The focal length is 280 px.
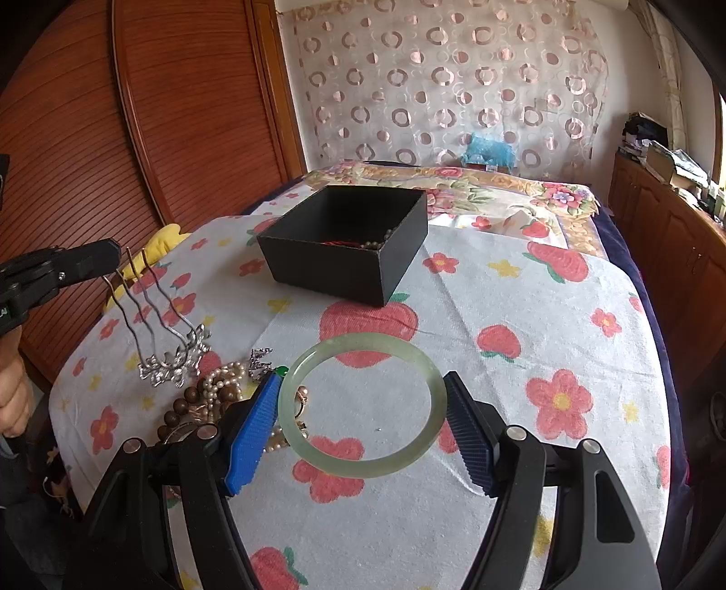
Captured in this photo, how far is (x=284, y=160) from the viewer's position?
4.221ft

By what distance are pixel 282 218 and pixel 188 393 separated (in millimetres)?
189

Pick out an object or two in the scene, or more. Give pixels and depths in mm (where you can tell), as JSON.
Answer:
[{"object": "silver hairpin", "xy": [177, 371]}, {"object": "white cloth", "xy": [521, 386], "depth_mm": 162}, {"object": "black rectangular box", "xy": [349, 240]}]

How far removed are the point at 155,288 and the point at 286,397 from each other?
0.359m

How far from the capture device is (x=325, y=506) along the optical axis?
128 mm

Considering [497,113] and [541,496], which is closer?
[541,496]

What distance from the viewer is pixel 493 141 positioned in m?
1.541

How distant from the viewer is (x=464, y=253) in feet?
0.909

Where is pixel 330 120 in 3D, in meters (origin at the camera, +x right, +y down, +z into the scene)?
(-0.249, -1.478, 1.873)

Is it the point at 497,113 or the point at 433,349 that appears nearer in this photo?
the point at 433,349

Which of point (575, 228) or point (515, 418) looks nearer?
point (515, 418)

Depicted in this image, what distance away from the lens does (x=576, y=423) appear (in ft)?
0.431

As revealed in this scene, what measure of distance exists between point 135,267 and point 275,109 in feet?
3.425

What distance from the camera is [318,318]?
238 millimetres

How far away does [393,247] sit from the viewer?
0.219 m

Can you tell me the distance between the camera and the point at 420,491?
0.128 metres

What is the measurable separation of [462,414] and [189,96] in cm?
122.0

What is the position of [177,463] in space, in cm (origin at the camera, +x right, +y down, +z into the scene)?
(-5.6, 4.8, 6.1)
